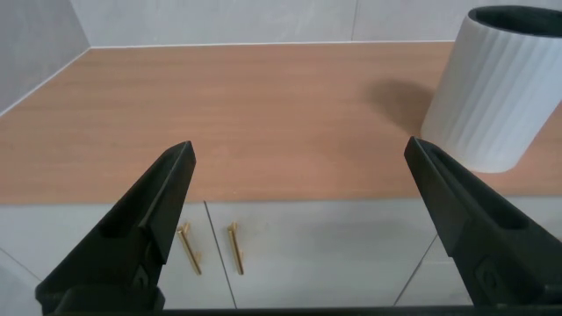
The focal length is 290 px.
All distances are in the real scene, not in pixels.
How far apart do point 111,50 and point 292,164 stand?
713 mm

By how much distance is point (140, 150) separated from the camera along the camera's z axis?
0.472 metres

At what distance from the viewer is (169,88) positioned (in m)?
0.637

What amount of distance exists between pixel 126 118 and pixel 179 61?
0.926ft

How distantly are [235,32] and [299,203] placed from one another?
0.622 meters

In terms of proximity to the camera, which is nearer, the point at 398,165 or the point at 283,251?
the point at 398,165

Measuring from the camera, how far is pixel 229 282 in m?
0.657

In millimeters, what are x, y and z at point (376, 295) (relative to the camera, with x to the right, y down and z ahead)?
(250, 343, 730)

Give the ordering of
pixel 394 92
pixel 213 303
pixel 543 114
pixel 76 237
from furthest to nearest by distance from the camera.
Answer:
pixel 213 303
pixel 394 92
pixel 76 237
pixel 543 114

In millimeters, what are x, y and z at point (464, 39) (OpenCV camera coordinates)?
(251, -168, 381)

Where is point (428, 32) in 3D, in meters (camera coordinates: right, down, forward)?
(0.444, -0.387, 0.842)

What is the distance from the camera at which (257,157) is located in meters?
0.458

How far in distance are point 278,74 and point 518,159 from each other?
19.67 inches

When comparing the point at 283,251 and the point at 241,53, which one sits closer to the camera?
the point at 283,251

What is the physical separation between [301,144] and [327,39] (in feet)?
1.685

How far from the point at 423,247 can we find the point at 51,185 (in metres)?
0.643

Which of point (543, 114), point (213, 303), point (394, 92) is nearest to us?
point (543, 114)

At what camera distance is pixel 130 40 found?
841mm

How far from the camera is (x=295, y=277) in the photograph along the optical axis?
63.8 centimetres

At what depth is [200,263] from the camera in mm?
580

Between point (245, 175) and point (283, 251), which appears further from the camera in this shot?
point (283, 251)

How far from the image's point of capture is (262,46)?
32.95 inches

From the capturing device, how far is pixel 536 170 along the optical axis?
0.441 metres
